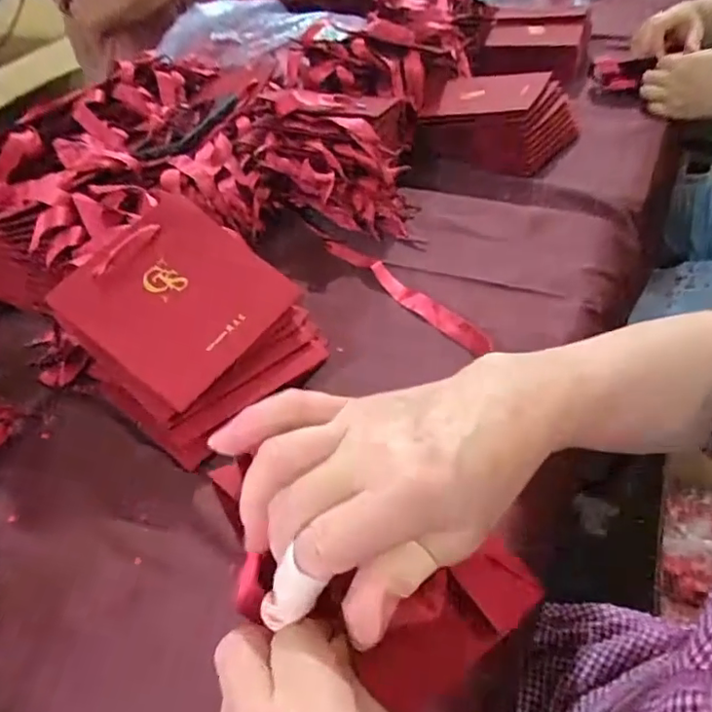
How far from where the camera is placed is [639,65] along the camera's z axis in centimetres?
78.6

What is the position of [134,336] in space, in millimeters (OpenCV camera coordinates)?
(-168, -15, 440)

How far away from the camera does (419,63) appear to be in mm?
727

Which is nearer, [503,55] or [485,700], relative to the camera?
[485,700]

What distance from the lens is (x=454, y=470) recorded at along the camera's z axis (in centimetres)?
21.9

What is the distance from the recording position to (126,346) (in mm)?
437

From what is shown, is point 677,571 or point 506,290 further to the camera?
point 677,571

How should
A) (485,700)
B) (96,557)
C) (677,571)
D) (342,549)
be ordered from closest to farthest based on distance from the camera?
(342,549) < (96,557) < (485,700) < (677,571)

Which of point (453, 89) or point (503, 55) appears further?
point (503, 55)

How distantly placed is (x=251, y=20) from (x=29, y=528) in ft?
2.72

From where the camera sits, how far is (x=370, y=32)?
716 mm

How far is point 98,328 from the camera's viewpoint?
0.44m

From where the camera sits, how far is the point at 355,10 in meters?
0.95

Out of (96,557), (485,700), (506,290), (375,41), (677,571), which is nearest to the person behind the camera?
(96,557)

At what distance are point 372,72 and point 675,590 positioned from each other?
0.84 m

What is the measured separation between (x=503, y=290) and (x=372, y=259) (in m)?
0.14

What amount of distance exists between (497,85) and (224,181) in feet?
1.24

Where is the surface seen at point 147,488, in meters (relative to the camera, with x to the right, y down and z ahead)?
(-0.159, 0.101, 0.439)

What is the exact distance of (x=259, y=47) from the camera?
2.952 feet

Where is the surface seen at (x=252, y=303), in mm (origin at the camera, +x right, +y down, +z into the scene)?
(-84, -43, 469)

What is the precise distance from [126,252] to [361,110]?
1.061 feet

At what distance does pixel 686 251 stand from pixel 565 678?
2.372 feet

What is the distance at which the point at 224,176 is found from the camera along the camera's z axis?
0.67m
